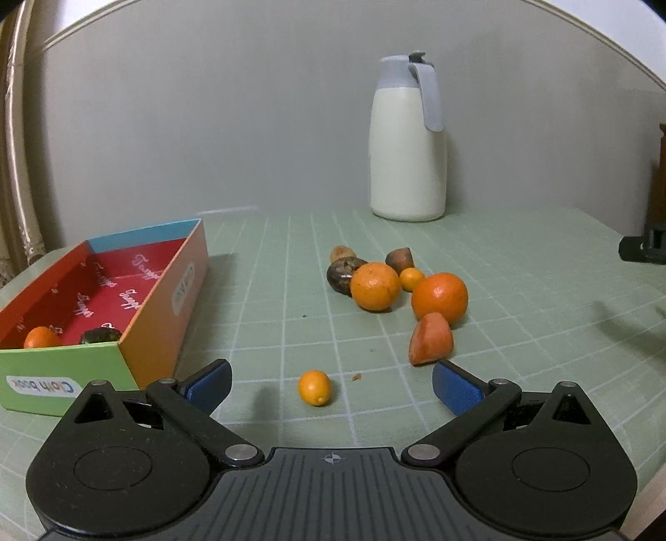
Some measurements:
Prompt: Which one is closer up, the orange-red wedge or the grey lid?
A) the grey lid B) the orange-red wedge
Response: B)

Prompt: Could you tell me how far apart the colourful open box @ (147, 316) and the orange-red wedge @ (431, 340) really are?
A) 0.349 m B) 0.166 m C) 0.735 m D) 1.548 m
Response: B)

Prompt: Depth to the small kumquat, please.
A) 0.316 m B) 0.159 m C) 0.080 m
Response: B)

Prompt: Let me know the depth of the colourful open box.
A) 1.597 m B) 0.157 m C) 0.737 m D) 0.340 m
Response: B)

